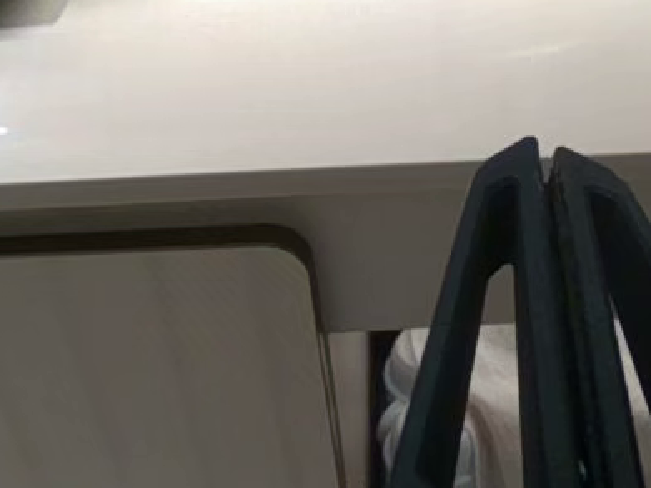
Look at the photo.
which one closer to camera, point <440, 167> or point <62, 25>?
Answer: It looks like point <440, 167> is nearer.
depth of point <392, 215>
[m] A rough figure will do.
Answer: Around 0.48 m.
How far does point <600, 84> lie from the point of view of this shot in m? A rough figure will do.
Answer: 0.50 m.
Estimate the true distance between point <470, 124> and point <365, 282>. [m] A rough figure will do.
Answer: Around 0.09 m.
